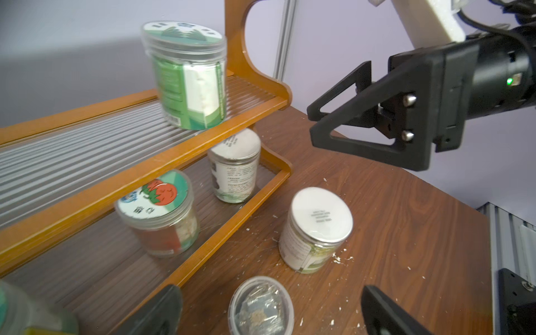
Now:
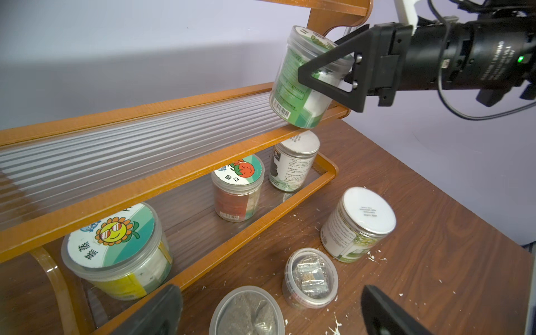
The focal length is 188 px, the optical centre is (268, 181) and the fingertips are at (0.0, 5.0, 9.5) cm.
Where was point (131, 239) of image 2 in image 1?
out of view
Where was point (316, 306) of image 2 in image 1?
out of view
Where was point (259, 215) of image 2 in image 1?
[203, 240]
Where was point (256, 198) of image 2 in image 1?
[189, 224]
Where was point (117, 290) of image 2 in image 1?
out of view
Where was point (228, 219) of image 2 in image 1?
[160, 256]
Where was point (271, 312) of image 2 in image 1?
out of view
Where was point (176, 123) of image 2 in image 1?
[43, 151]
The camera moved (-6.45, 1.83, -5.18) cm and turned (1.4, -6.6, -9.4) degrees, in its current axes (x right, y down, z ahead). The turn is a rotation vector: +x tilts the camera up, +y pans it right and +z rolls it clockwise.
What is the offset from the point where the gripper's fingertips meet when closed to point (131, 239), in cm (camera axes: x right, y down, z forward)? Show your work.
Same point in image 1: out of view, so can't triangulate
Depth by eye ≈ 19.6 cm
Right of the camera ≈ -14.3 cm
Down from the camera ≈ 5.6 cm
From the fingertips = (right, down, depth) - fingertips = (-14.3, 5.6, 19.6) - (0.0, 5.0, 9.5) = (-14.3, 0.6, 10.1) cm
Between the fingers? no
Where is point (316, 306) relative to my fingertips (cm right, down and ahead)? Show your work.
Same point in image 1: out of view, so can't triangulate
Depth by eye ≈ 23.4 cm
Right of the camera ≈ 6.0 cm
Down from the camera ≈ 14.5 cm
From the fingertips = (right, down, depth) - fingertips = (6.0, 14.5, 23.4) - (0.0, 5.0, 9.5) = (6.0, 9.5, 13.9) cm
Between the fingers? no
